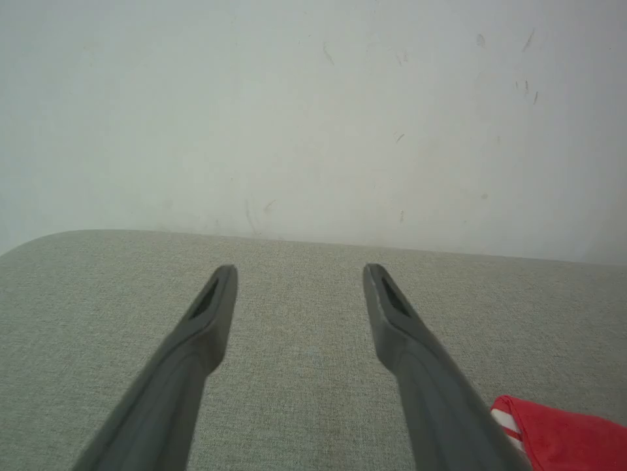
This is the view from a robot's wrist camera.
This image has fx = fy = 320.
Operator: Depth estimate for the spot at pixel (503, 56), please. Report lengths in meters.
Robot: 0.423 meters
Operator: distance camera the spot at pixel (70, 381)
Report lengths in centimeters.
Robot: 22.1 centimeters
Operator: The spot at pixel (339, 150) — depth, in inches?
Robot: 19.8 inches
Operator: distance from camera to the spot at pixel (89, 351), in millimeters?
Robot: 244 millimeters
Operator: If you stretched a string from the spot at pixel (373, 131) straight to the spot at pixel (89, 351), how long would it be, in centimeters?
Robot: 43.2 centimeters
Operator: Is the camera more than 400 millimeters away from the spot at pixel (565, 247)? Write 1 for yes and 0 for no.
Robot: 1
